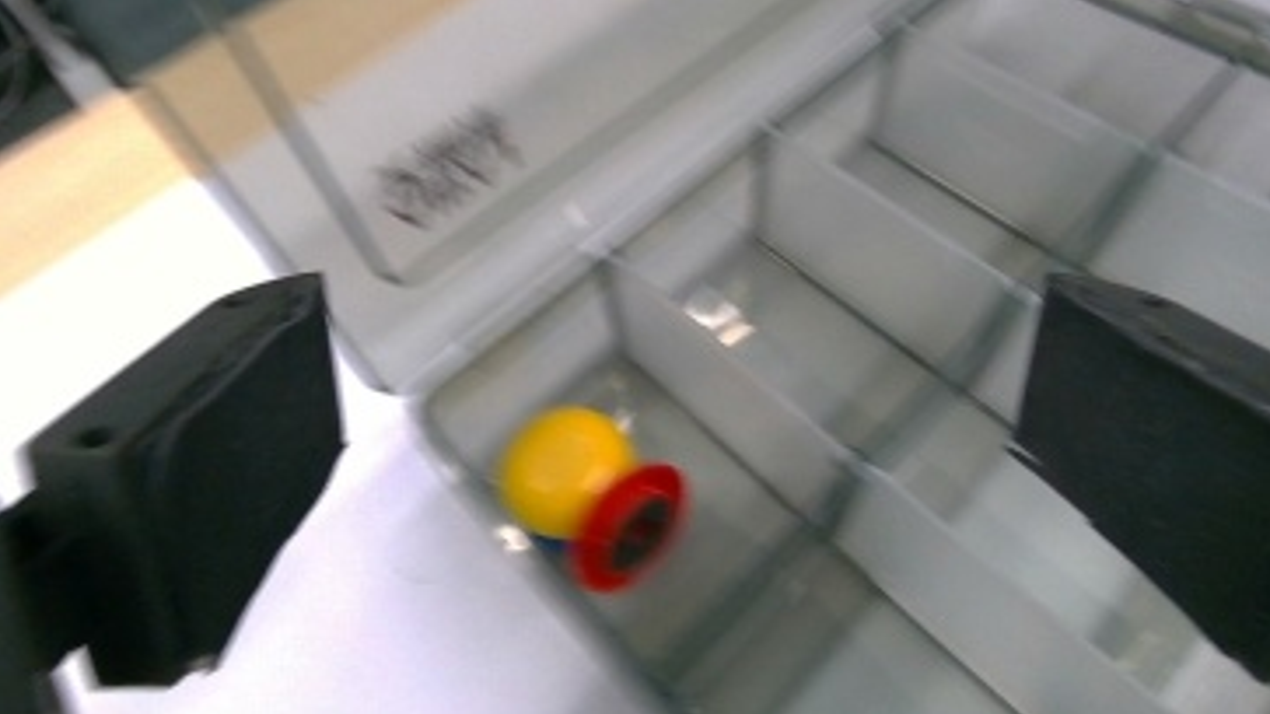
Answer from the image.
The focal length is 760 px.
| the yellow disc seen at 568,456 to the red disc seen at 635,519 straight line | 0.02 meters |
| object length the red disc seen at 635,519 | 0.03 meters |
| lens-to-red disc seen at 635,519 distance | 0.14 meters |
